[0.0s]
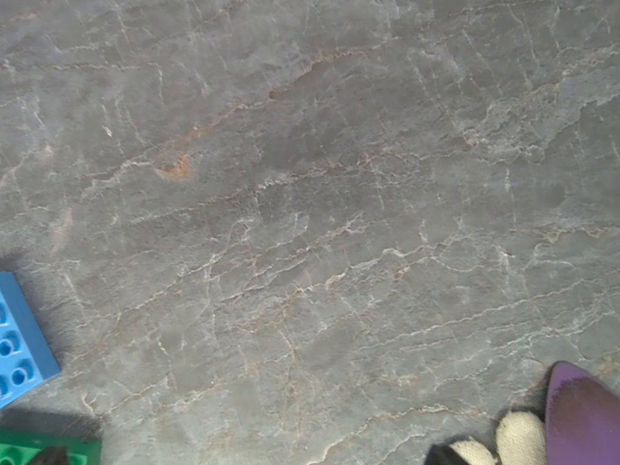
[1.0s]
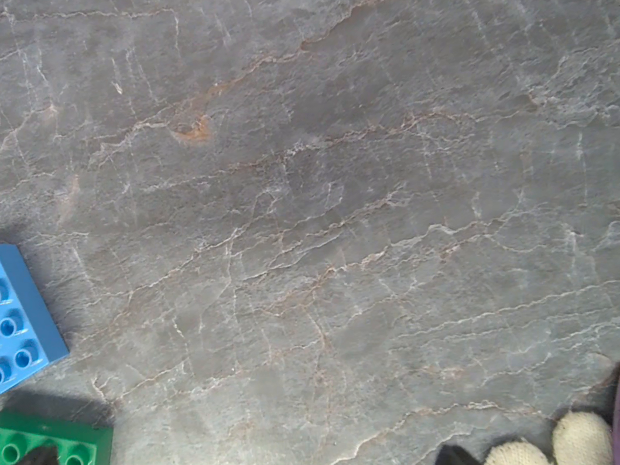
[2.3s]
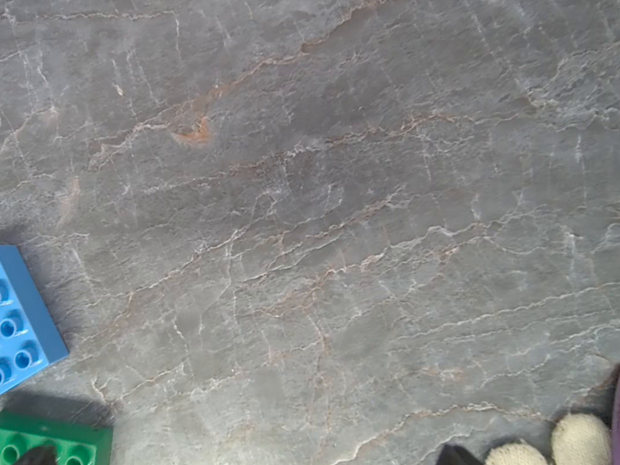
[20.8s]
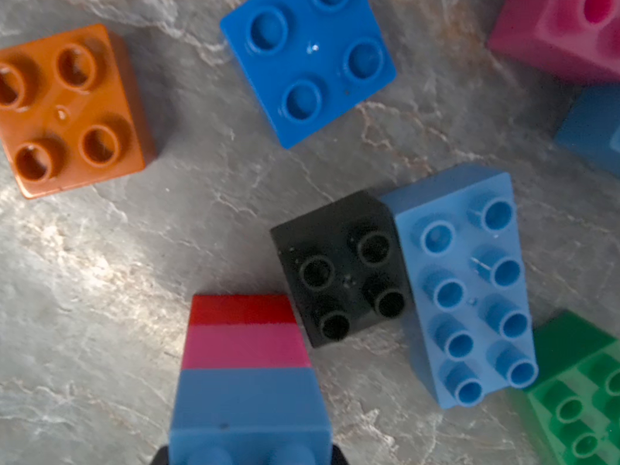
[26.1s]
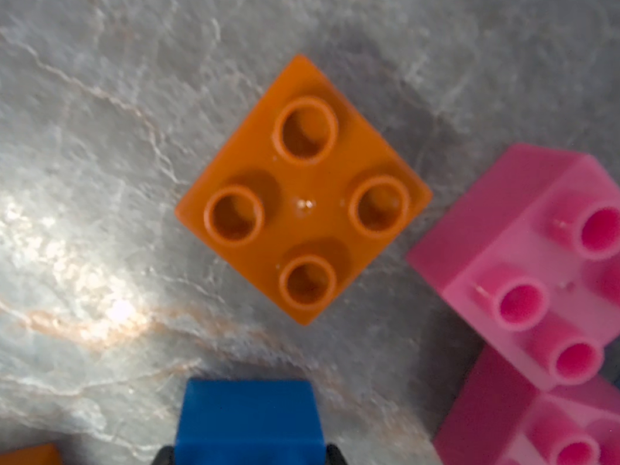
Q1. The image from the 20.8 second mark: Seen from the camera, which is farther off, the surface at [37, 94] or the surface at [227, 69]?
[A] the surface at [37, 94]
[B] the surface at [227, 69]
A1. B

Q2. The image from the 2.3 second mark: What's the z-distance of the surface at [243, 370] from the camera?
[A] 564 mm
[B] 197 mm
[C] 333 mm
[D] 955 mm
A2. B

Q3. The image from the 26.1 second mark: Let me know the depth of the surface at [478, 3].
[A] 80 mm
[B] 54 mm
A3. A

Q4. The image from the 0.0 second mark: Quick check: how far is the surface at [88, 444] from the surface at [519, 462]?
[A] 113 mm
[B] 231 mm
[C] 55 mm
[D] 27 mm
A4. B

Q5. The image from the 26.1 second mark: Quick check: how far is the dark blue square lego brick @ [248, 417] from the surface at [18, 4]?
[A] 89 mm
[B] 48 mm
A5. A

